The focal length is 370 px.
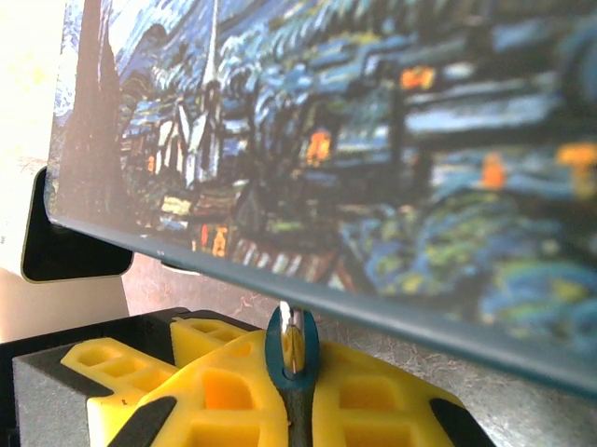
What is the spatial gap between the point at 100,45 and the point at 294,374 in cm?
9.3

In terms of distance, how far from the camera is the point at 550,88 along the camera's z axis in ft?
0.11

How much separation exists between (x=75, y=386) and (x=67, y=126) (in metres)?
0.07

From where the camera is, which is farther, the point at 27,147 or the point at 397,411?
the point at 27,147

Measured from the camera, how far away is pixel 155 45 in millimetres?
76

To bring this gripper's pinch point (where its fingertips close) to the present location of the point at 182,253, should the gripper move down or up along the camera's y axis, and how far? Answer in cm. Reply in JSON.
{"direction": "up", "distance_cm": 2.9}

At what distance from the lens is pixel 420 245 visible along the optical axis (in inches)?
1.59

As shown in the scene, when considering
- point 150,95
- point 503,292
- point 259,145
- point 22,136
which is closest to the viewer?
point 503,292

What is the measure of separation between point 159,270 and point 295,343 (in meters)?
0.35

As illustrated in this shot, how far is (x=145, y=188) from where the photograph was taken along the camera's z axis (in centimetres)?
7.7

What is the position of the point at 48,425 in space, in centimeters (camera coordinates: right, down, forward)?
(-6.5, 5.2, 9.2)

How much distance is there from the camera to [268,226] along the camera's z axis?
0.05 metres

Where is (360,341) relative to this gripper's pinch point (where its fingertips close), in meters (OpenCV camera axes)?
(0.022, 0.011, 0.045)

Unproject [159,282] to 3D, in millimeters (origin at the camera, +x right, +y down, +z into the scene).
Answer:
(-152, 66, 385)

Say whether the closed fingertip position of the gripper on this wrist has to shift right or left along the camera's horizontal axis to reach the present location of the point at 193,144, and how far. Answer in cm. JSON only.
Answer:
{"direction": "left", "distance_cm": 2.0}

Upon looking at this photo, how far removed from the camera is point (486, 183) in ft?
0.12

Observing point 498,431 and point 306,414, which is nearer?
point 306,414

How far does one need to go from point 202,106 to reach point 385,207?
0.132ft

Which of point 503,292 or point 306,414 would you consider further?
point 306,414

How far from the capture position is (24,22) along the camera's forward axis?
54.3 centimetres

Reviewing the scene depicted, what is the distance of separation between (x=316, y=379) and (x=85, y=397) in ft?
0.19

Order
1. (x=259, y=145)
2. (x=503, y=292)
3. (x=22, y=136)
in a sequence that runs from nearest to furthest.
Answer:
(x=503, y=292), (x=259, y=145), (x=22, y=136)

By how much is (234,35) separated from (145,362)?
0.303 feet

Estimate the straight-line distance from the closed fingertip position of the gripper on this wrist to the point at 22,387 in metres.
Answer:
0.08

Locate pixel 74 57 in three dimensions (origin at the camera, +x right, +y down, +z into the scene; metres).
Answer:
(-0.065, -0.047, 0.104)

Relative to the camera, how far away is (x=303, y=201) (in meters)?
0.05

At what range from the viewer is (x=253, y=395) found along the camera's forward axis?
0.07 m
